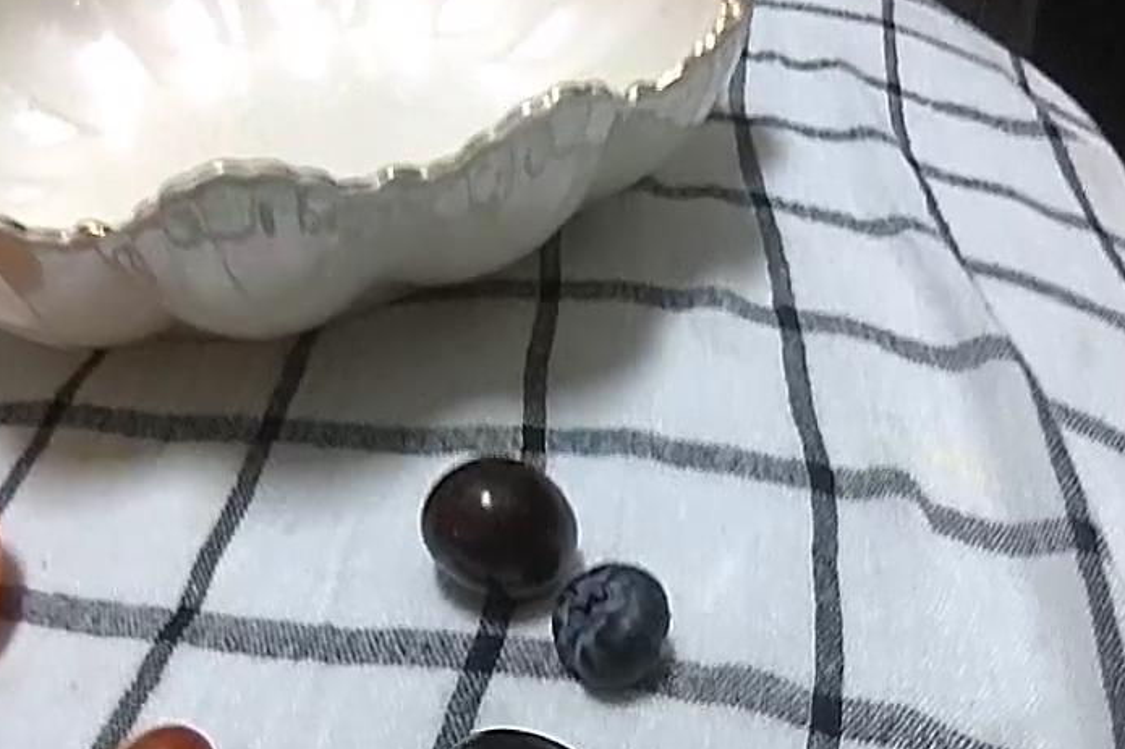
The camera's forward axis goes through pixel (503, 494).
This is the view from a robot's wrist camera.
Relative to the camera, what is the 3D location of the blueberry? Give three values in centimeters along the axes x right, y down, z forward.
[1.5, 1.6, 16.4]
